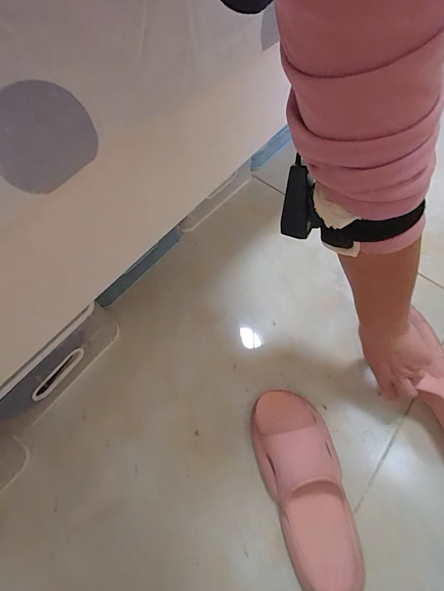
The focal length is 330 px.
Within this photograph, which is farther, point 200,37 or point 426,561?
point 426,561

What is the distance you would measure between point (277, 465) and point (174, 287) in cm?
33.7

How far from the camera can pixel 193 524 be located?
0.464 meters

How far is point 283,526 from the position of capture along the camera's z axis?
1.472 ft

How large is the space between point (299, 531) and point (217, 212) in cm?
54.1

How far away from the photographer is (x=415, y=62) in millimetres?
169

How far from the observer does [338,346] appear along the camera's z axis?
55.3 cm

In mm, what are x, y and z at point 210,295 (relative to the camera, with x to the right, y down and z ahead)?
(-20, 0, 608)

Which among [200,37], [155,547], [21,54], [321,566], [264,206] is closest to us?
[21,54]

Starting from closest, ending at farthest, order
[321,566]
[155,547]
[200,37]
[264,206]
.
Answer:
[200,37]
[321,566]
[155,547]
[264,206]

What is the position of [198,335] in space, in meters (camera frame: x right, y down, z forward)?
(-0.039, 0.069, 0.576)

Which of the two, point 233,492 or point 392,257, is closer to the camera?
point 392,257

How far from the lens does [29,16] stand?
0.202 m

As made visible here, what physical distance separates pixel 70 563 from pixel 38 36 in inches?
22.66

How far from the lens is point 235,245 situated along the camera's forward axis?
2.121ft

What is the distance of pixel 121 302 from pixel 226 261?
0.203 metres

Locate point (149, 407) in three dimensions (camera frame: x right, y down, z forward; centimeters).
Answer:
(-11.3, 17.5, 52.9)

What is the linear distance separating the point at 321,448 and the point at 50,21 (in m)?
0.505

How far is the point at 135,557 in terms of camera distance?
456 mm

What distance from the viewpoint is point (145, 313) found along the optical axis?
59.0 centimetres

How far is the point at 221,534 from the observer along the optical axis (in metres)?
0.457

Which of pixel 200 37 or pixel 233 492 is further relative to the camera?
pixel 233 492

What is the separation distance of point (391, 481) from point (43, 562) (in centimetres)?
48.7
